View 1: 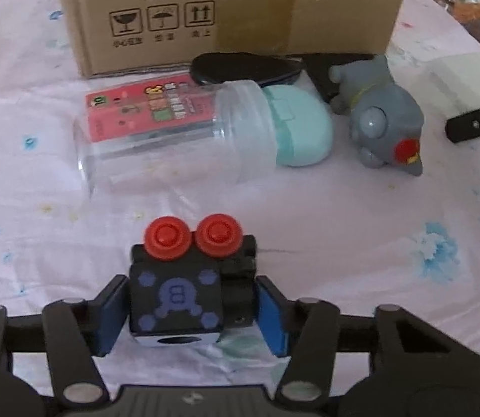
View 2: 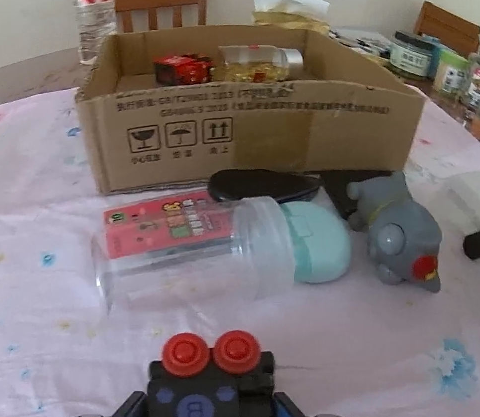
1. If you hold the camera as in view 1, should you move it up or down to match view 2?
up
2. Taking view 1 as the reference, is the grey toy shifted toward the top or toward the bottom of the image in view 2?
toward the bottom
